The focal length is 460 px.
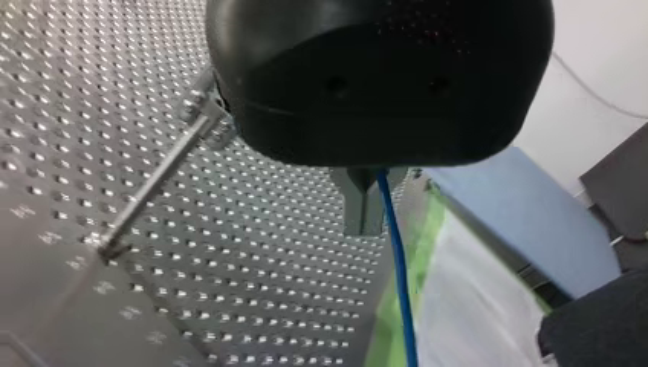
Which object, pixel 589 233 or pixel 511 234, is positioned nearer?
pixel 511 234

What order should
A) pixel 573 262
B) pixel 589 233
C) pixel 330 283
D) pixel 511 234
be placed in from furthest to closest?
pixel 589 233
pixel 573 262
pixel 511 234
pixel 330 283

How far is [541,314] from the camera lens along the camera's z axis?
0.841 m

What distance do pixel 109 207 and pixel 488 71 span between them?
0.927 ft

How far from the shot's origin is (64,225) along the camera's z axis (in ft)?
0.882

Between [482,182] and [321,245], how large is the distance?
25.71 inches

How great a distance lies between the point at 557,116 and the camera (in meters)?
1.388

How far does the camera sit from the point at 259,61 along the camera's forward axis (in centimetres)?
7.5

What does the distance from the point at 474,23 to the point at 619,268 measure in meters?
1.272

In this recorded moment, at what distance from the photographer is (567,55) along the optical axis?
1.312 meters

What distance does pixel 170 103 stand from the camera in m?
0.429

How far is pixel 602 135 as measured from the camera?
1386mm

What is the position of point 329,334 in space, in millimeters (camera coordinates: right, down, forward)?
(0, 108, 369)

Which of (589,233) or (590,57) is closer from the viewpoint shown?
(589,233)

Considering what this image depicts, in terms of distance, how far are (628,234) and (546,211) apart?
0.917 feet

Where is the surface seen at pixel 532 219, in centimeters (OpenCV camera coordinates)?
(44.4, 4.7, 101.7)

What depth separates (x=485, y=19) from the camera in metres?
0.070
